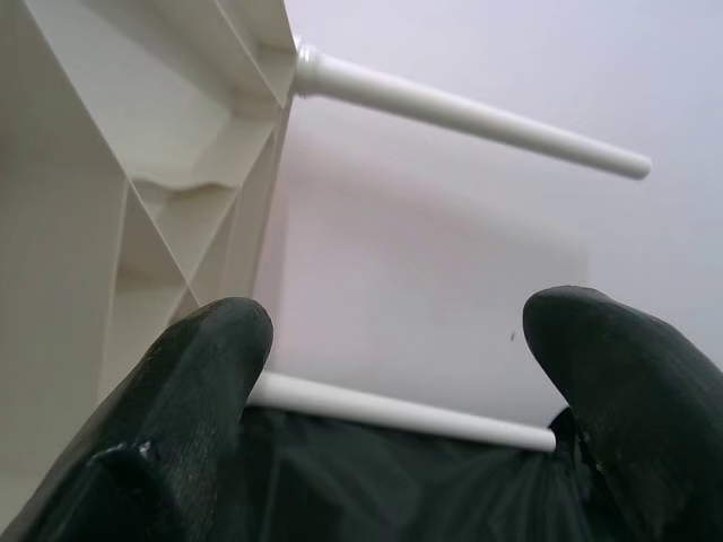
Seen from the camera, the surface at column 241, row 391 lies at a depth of 8 centimetres.
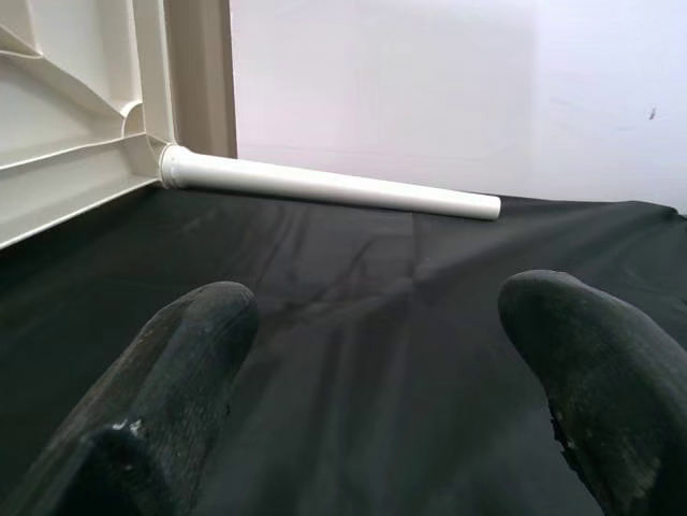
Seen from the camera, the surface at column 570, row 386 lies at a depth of 8 centimetres.
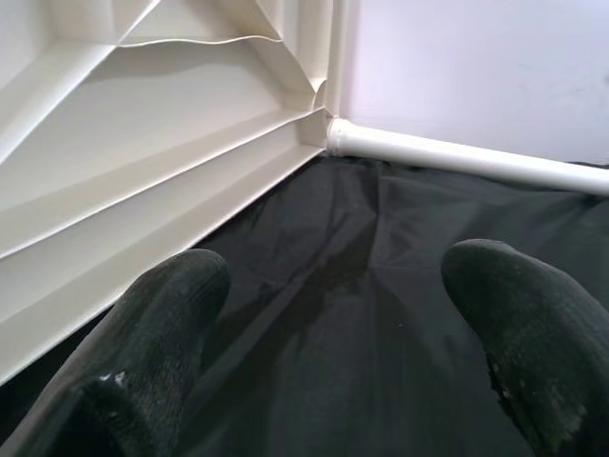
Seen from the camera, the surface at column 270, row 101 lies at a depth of 40 centimetres.
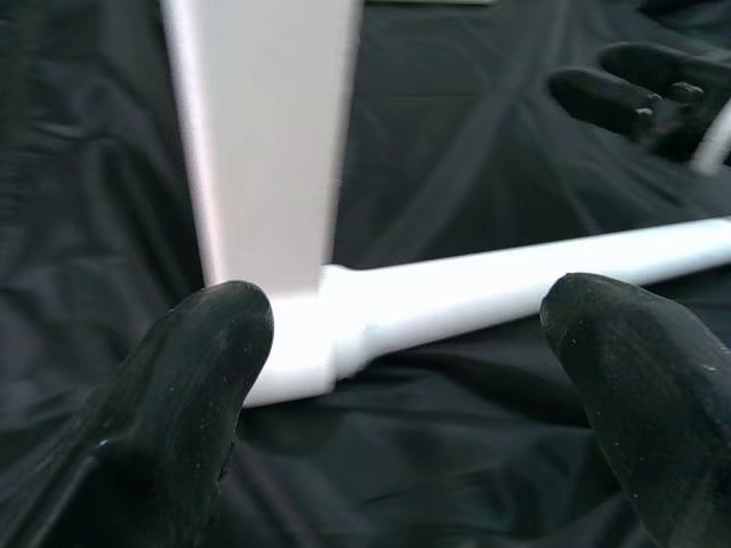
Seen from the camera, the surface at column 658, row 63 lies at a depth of 26 centimetres.
